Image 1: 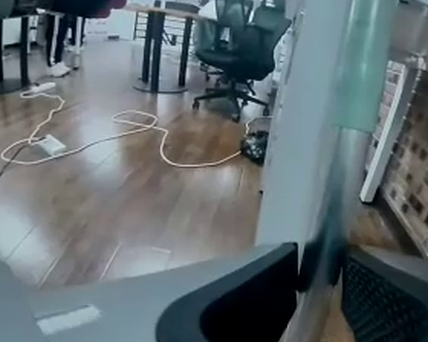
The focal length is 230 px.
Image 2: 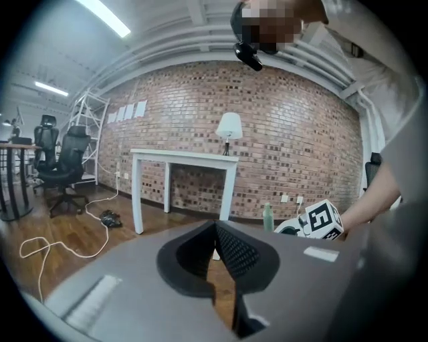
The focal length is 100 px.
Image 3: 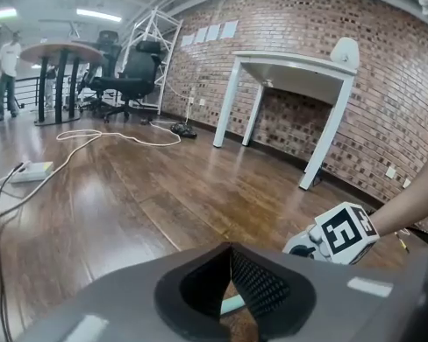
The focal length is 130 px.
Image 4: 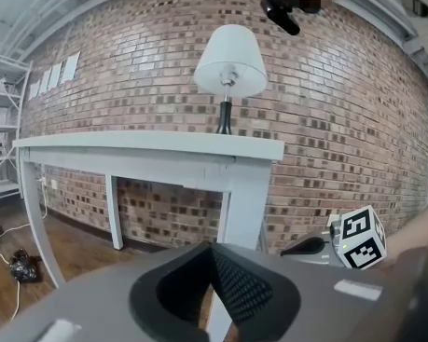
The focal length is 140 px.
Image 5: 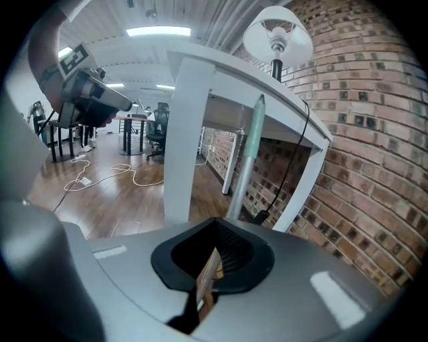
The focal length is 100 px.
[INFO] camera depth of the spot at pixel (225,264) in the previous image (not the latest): 0.08 meters
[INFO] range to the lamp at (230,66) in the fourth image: 0.30 meters
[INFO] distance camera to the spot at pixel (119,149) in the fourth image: 0.19 meters
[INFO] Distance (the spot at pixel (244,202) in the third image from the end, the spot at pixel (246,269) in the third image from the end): 0.39 meters
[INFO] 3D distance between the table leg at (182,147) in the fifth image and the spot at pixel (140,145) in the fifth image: 2.61 meters
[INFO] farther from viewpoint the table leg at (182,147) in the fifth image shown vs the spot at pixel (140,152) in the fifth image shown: the spot at pixel (140,152) in the fifth image shown
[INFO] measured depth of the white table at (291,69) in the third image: 0.63 meters
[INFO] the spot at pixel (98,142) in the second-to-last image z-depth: 0.17 meters
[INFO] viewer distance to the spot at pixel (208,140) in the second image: 1.20 meters
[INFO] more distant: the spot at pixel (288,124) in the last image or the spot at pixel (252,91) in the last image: the spot at pixel (288,124) in the last image
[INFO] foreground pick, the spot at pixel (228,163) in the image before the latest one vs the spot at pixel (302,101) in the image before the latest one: the spot at pixel (228,163) in the image before the latest one
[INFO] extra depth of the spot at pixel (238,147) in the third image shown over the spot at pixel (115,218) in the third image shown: 1.04 meters
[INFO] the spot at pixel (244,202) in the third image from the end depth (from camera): 0.46 meters
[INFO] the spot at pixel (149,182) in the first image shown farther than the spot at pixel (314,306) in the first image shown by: 0.98 meters
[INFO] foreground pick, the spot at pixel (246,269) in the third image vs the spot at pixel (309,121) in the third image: the spot at pixel (246,269) in the third image
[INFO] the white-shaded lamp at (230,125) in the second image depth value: 0.70 meters
